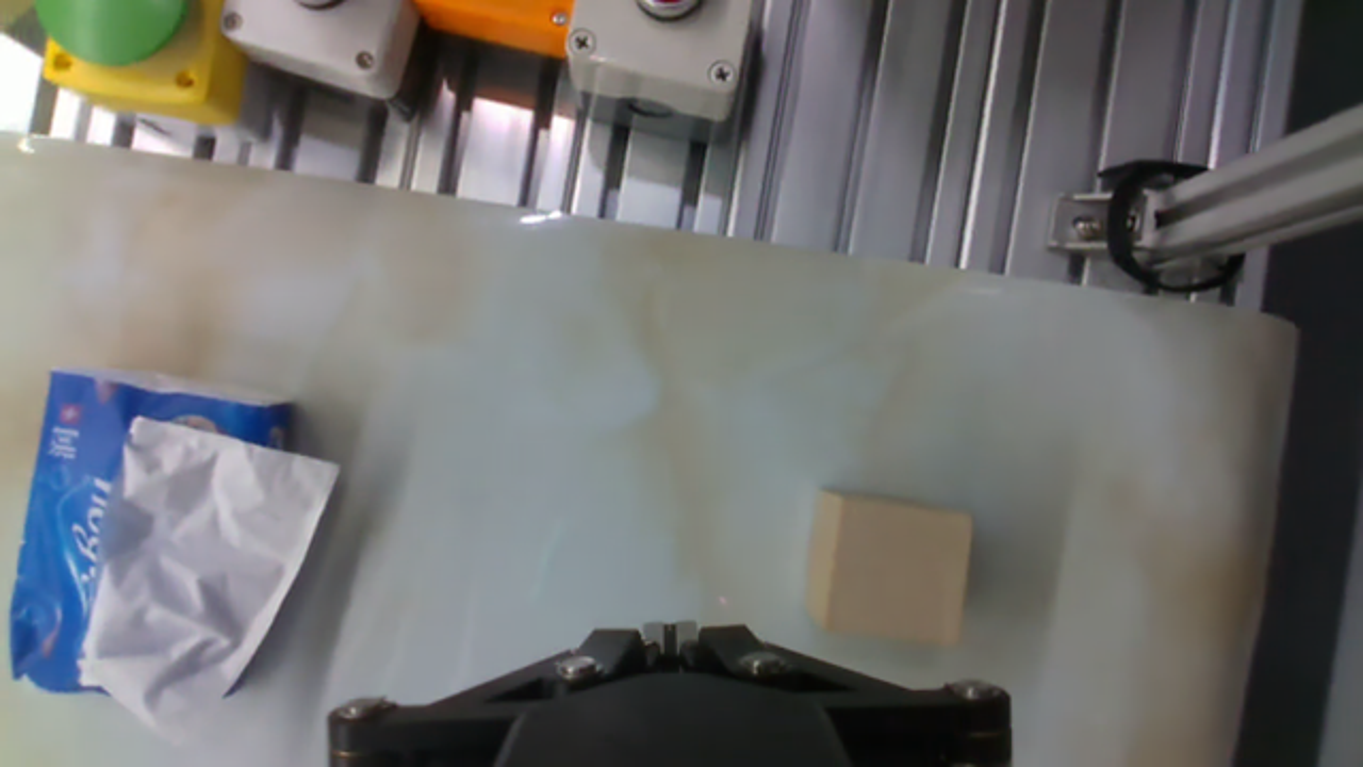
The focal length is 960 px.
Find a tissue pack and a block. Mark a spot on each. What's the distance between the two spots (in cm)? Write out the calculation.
Tissue pack: pixel (96, 397), depth ≈ 42.2 cm
Block: pixel (887, 544), depth ≈ 42.3 cm
Difference in the image plane ≈ 35.2 cm
Depth difference = 42.3 - 42.2 = 0.1 cm
Total distance = √(difference in the image plane² + depth difference²) = √(35.2² + 0.1²) = 35.2 cm
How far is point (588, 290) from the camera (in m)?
0.481
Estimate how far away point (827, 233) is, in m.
0.490
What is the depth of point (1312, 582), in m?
0.501
